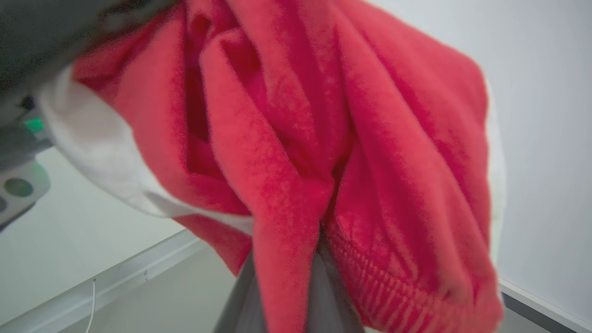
The surface at (46, 315) closer than 300 millimetres to the lens?
A. No B. Yes
Answer: A
The surface at (45, 273) closer than 300 millimetres to the lens?
A. Yes B. No
Answer: B
The surface at (524, 199) closer than 200 millimetres to the lens?
A. No B. Yes
Answer: A
The surface at (468, 27) closer than 100 millimetres to the lens?
A. No B. Yes
Answer: A
The surface at (514, 50) closer than 800 millimetres to the lens?
A. No B. Yes
Answer: B
